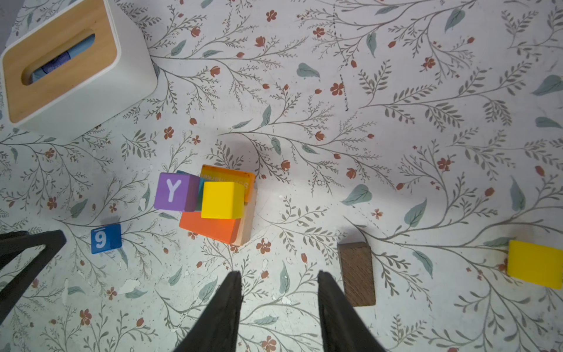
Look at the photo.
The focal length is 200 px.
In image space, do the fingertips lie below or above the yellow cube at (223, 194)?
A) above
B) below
B
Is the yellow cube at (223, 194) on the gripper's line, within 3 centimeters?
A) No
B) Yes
A
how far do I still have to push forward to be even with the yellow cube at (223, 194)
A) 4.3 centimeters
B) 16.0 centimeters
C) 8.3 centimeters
C
